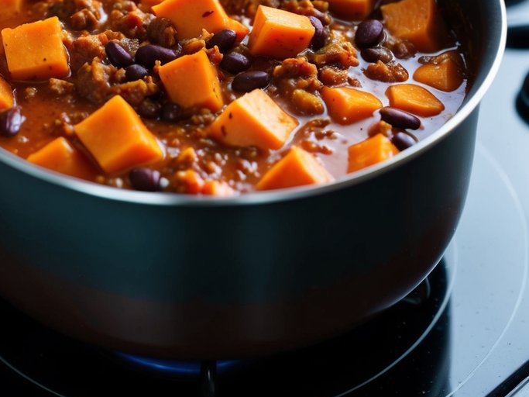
The estimated distance from the surface at (502, 172) to the surface at (253, 126) is 12.2 cm.
The sweet potato cube seen at (253, 122) has a depth from the camera of 59.0 cm.
The distance between the lens and the surface at (233, 271) is 53.5 cm.
The surface at (502, 172) sits deeper in the scene than the surface at (15, 207), by 11.1 cm.
Looking through the camera, the surface at (253, 126) is about 59.0 cm away.
Going straight from the surface at (233, 271) to the sweet potato cube seen at (253, 122) covers 7.1 cm.
